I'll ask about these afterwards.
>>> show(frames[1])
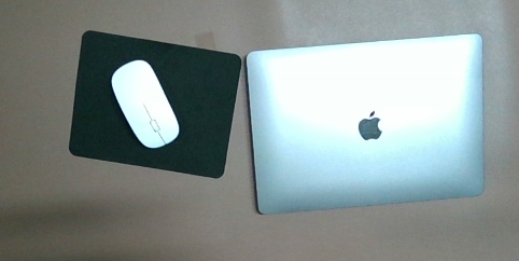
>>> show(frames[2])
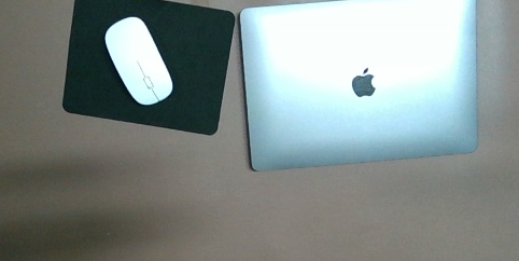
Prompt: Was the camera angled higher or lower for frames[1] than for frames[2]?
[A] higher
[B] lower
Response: A

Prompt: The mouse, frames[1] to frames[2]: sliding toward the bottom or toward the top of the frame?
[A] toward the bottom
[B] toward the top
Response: B

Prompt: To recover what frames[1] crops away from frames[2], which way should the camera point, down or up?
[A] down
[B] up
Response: A

